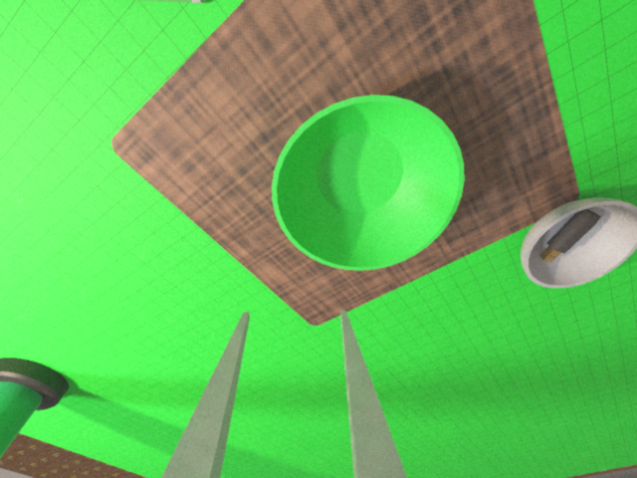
distance the bowl at (x=367, y=182) and the plug at (x=569, y=234)
(Unit: centimetres) No need to be exact. Number only.
=> 16
I want the one farther from the camera, the surface at (x=220, y=285) or the bowl at (x=367, y=182).
=> surface at (x=220, y=285)
Work out how far the surface at (x=578, y=325) is from the surface at (x=27, y=433). (Unit: centimetres) No need to be exact. Number only.
=> 79
From this vantage point, how far off is the plug at (x=569, y=234)? (Unit: centimetres) No need to be exact. Number only.
=> 23
